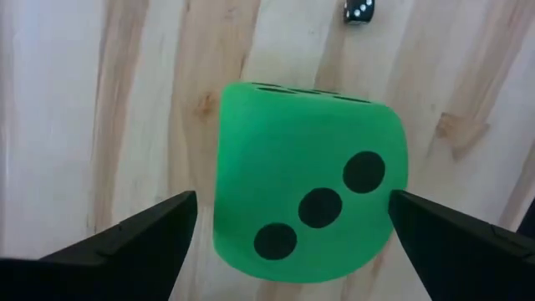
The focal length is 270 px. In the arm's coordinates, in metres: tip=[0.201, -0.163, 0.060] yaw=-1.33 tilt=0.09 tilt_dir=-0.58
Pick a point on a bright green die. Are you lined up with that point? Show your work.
Bright green die: at (313, 155)
Where the gripper would land: (294, 200)
Offset right in the image ~ 0.005 m
Offset up in the image ~ 0.021 m
Image right, in the arm's axes = (cos(yaw), sin(yaw)) = (cos(-1.33), sin(-1.33)) = (0.238, -0.971)
Image up, in the arm's axes = (-sin(yaw), cos(yaw)) = (0.971, 0.238)
Move = offset right * image right + offset up * image up = 0.005 * (0.238, -0.971) + 0.021 * (0.971, 0.238) = (0.022, 0.000) m
Target = tip + move = (0.201, -0.163) + (0.022, 0.000) = (0.223, -0.163) m
Length of the move = sqrt(0.022**2 + 0.000**2) = 0.022 m
Lined up (within 0.02 m)? 0.022 >= 0.02, so no
